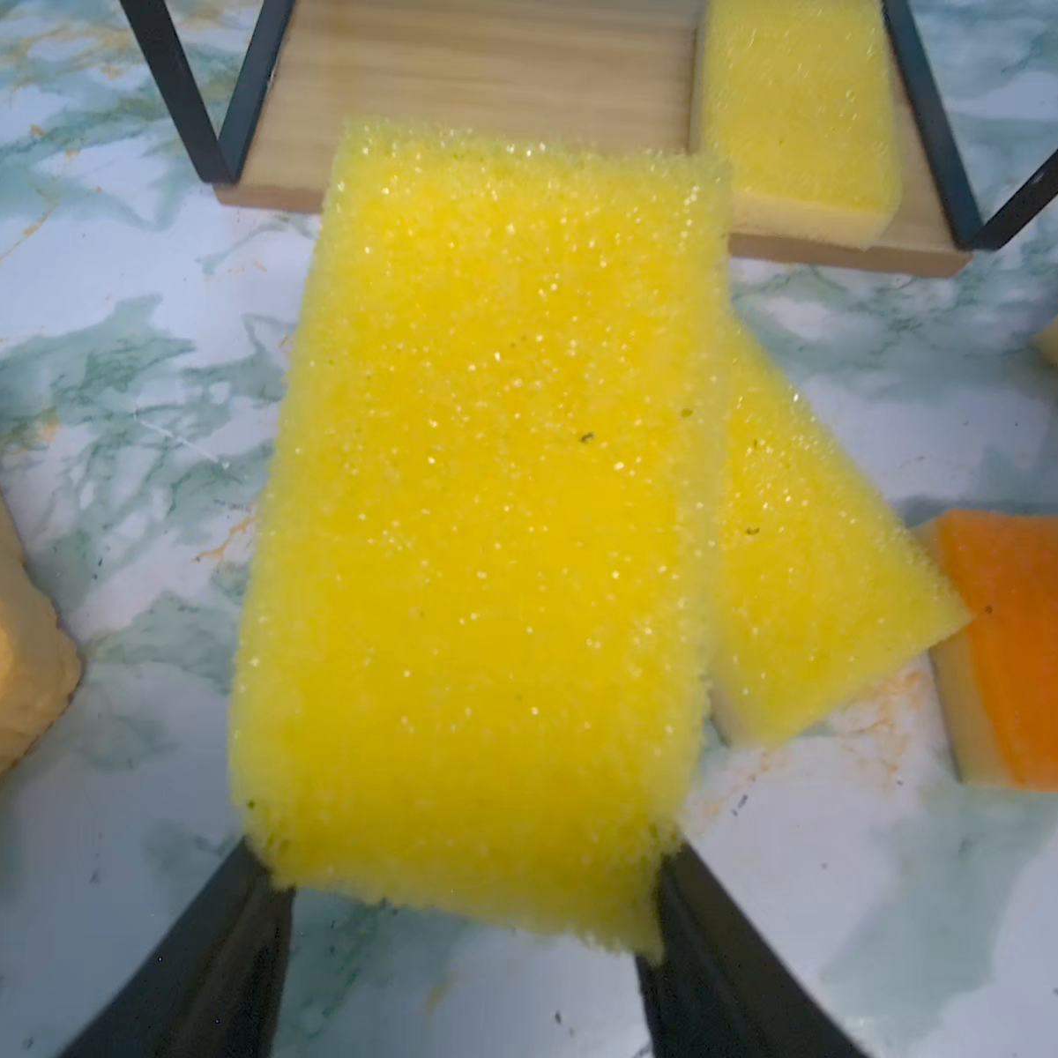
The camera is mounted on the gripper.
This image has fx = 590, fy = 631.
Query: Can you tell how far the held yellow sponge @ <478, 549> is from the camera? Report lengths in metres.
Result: 0.086 meters
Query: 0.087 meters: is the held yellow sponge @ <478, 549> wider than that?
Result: No
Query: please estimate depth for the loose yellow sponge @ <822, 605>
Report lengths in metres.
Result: 0.159 meters
